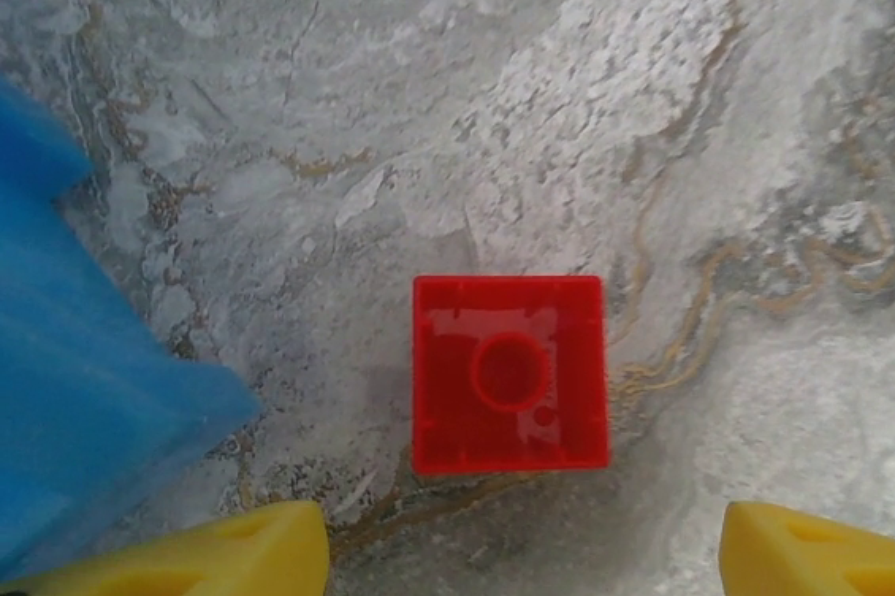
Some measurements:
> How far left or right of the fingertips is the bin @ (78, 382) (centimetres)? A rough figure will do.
left: 4
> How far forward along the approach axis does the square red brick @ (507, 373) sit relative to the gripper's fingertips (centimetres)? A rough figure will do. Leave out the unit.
2
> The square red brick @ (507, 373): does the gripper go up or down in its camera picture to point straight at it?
up
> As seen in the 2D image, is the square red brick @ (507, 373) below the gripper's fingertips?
no
